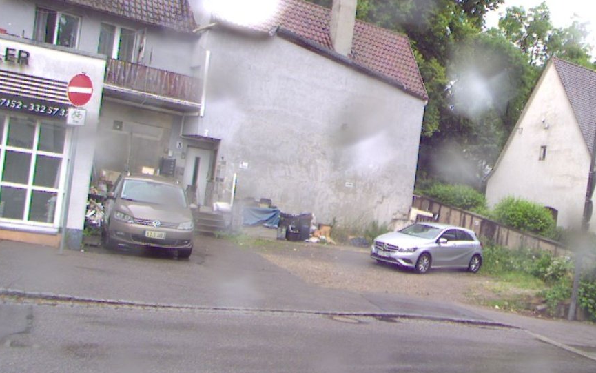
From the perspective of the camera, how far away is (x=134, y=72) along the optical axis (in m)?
24.6

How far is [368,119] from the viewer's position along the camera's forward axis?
2771cm

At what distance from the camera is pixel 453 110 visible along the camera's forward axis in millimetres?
50672

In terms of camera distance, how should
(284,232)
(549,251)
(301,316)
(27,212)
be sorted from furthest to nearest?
(284,232), (549,251), (27,212), (301,316)

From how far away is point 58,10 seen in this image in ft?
81.4

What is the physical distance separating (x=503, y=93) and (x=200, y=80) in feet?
132

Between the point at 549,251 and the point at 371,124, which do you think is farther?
the point at 371,124

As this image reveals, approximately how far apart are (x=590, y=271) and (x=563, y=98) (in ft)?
50.5

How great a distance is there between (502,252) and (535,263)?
1338 mm

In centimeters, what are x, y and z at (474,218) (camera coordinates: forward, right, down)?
(2648, 705, 124)

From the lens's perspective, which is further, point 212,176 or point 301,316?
point 212,176

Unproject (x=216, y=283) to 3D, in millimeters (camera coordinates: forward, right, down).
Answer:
(12998, -1451, 1748)

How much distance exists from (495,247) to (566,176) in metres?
9.38

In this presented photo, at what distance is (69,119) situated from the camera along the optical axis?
13349 millimetres

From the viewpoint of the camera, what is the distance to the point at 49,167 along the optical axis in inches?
589

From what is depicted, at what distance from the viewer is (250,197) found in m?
26.2

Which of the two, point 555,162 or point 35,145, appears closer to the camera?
point 35,145

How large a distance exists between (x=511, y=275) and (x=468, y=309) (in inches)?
223

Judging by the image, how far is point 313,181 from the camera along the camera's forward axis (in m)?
27.0

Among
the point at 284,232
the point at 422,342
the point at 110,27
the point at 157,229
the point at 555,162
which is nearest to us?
the point at 422,342

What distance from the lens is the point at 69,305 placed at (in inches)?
357

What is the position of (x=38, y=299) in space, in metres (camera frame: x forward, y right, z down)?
(9.02, -3.15, 1.36)

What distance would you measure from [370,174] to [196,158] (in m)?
6.78
